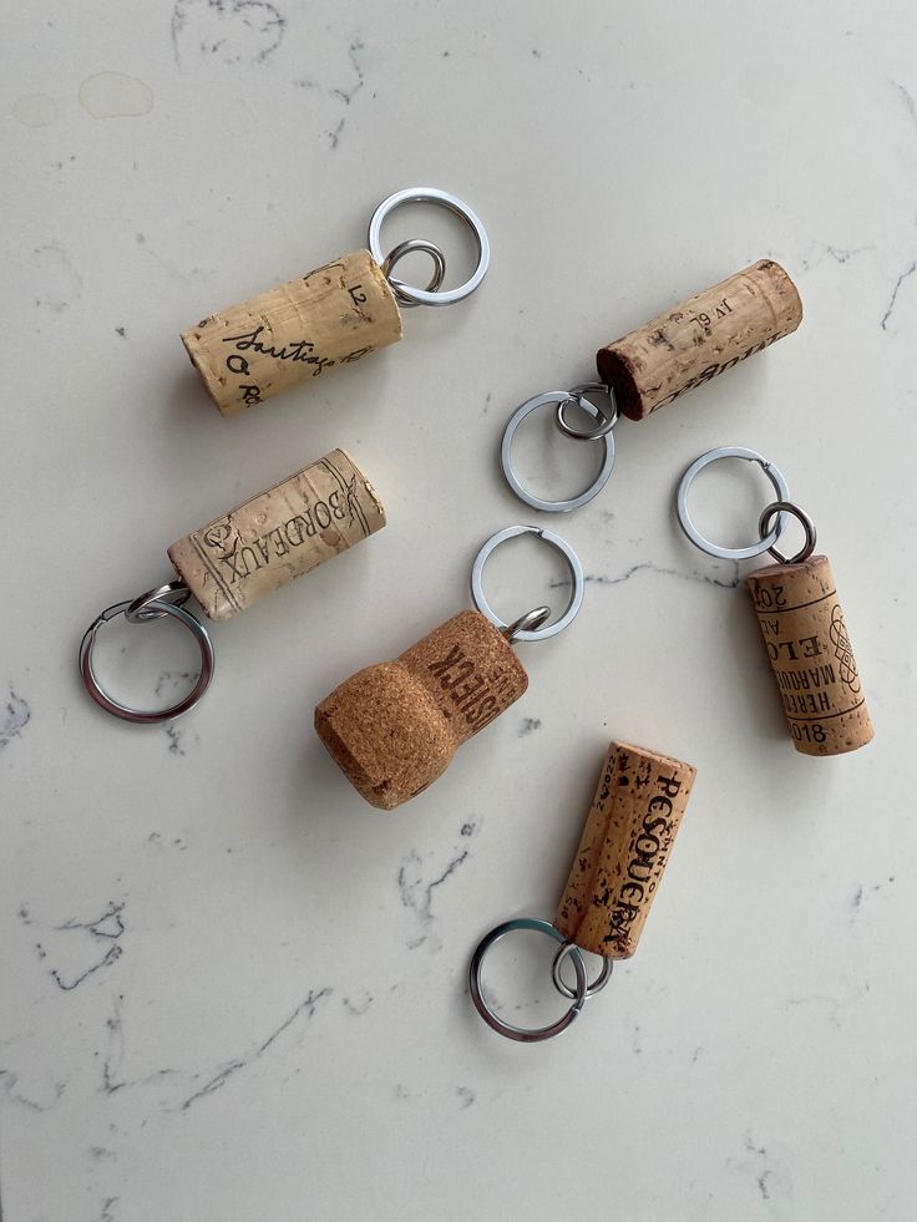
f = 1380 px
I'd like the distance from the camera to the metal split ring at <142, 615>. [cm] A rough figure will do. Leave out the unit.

32

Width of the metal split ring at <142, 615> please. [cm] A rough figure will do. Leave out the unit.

3

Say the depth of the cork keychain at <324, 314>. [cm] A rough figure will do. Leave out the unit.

31

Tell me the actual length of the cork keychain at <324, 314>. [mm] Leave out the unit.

72

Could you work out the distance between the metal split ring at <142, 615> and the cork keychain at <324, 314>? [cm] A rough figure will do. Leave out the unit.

8

